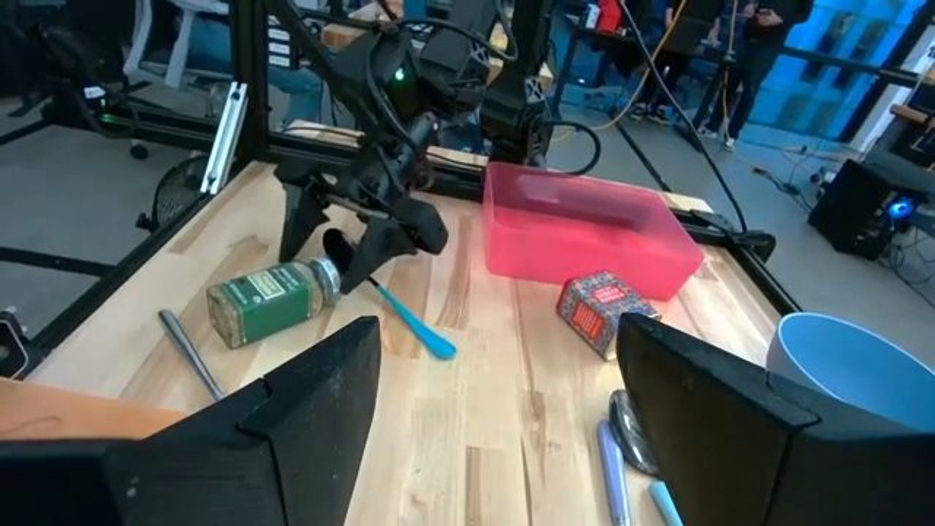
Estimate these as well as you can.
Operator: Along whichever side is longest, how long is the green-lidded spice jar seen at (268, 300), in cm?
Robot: It comes to about 10.8 centimeters.
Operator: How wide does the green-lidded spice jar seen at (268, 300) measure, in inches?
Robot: The green-lidded spice jar seen at (268, 300): about 2.1 inches.
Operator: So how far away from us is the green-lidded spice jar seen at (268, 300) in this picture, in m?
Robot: 0.385 meters or so.
